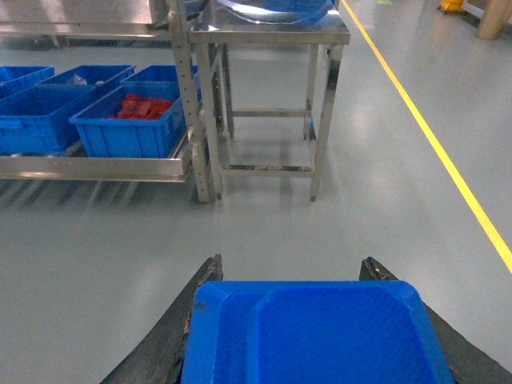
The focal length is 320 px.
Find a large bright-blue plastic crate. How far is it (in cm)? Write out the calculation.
Pixel: (349, 332)
Edge pixels: (190, 332), (434, 332)
Size in pixels = 434 - 190 = 244 px
Real size ≈ 4.9 cm
Distance from the camera = focal length * real size / size in pixels = 320 * 4.9 / 244 = 6.4 cm
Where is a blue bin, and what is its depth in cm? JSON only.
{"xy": [36, 127], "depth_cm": 123.0}
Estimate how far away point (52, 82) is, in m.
1.676
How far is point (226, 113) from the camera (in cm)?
205.9
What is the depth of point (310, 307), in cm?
6.4
